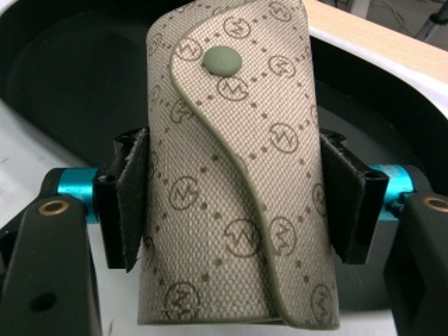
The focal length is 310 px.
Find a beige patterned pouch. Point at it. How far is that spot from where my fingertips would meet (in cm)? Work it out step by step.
Where the fingertips would meet: at (226, 185), depth ≈ 11.2 cm
Beige patterned pouch: at (238, 269), depth ≈ 8.0 cm
Forward = object depth - fingertip depth = 8.0 - 11.2 = -3.2 cm
Right of the fingertips ≈ 0.1 cm
Down from the fingertips ≈ 2.0 cm
Straight-line distance = √(forward² + right² + down²) = √((-3.2)² + 0.1² + 2.0²) = 3.8 cm
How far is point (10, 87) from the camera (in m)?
0.20
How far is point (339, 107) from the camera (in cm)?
20.7
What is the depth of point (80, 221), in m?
0.07
